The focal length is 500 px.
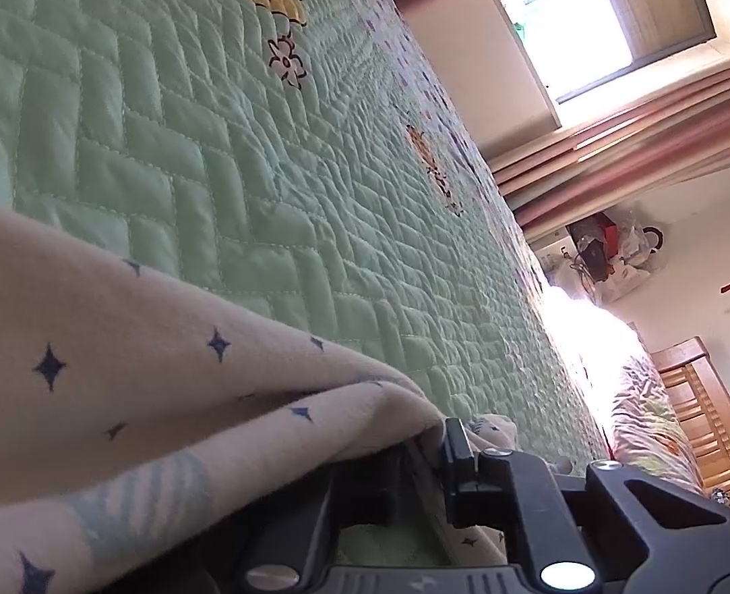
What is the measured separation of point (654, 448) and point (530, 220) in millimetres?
1471

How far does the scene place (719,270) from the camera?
212.6 cm

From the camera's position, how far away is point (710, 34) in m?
2.37

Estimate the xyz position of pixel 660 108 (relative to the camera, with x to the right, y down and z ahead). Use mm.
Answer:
(1419, -944, 2035)

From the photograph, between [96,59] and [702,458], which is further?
[702,458]

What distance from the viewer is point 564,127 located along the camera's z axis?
2207mm

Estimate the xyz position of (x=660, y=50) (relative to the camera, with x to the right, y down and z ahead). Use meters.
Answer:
(1.807, -1.583, 2.501)

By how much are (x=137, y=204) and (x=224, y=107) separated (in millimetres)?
62

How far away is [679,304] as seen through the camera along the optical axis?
216.9 cm

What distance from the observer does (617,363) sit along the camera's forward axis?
1463mm

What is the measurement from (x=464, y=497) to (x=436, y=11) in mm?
2272

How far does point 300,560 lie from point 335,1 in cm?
45.1

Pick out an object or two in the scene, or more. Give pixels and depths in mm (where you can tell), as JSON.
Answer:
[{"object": "bright window", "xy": [618, 1]}, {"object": "green quilt", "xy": [112, 82], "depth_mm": 98}, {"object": "white garment", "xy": [79, 385]}]

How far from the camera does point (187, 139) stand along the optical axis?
11.9 centimetres

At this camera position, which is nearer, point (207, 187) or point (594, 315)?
point (207, 187)

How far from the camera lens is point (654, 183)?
2.22 meters

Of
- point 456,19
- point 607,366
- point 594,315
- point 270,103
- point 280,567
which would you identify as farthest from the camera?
point 456,19

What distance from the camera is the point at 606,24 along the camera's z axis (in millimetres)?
2456
